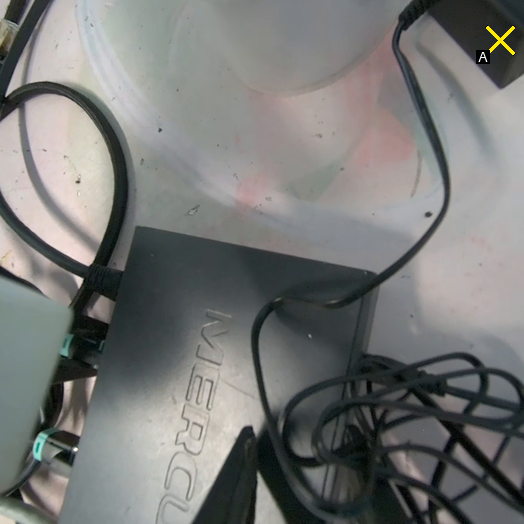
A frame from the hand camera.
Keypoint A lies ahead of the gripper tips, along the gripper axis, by 6.1 cm.
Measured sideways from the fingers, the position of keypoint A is 7.2 cm right.
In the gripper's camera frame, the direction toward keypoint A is up.
